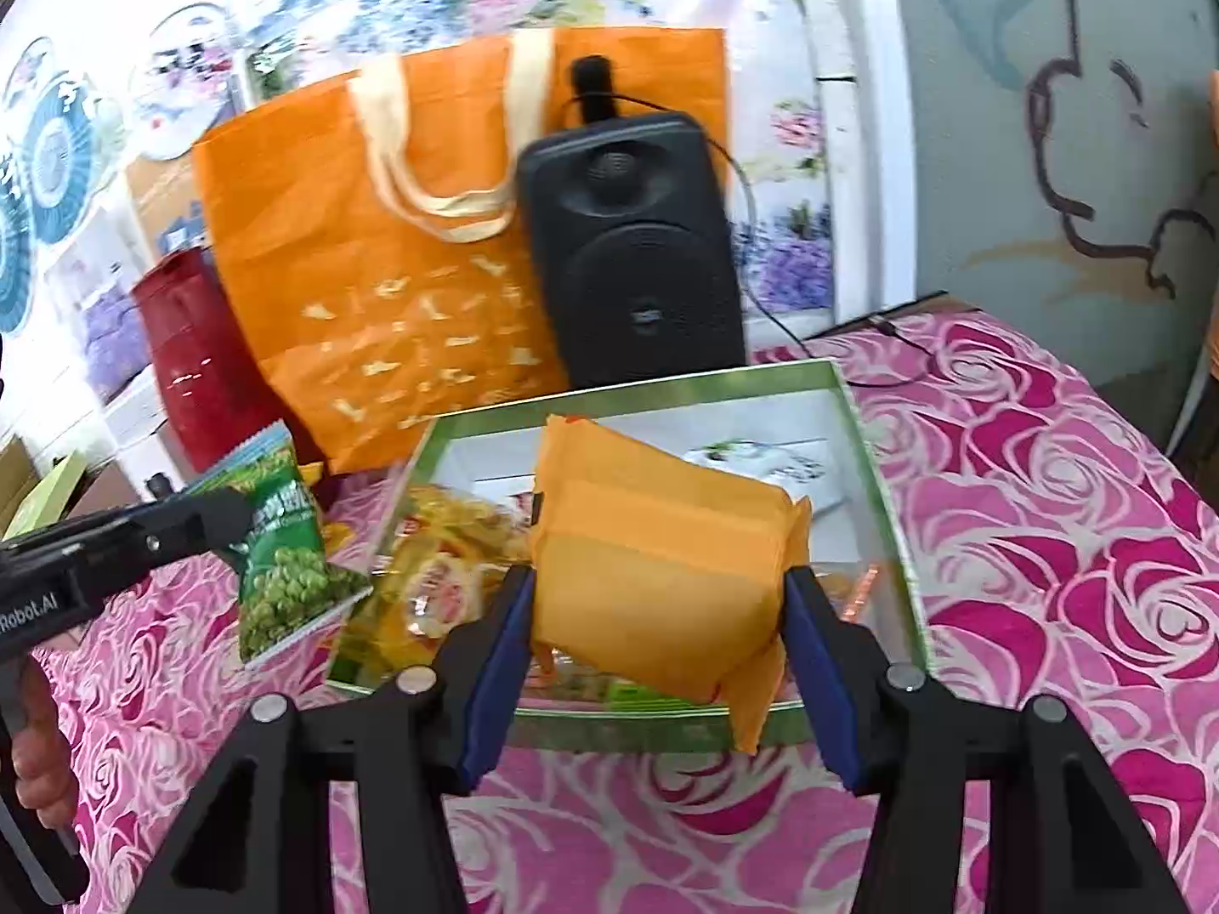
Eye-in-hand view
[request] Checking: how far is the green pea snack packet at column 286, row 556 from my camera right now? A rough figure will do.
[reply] 6 inches
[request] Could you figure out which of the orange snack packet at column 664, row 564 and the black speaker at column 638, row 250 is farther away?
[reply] The black speaker
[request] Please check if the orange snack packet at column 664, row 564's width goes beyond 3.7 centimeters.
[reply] Yes
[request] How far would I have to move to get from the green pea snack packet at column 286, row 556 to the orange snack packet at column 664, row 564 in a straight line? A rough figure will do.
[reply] 5 inches
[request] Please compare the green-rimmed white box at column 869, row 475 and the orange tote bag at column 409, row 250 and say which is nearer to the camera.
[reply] The green-rimmed white box
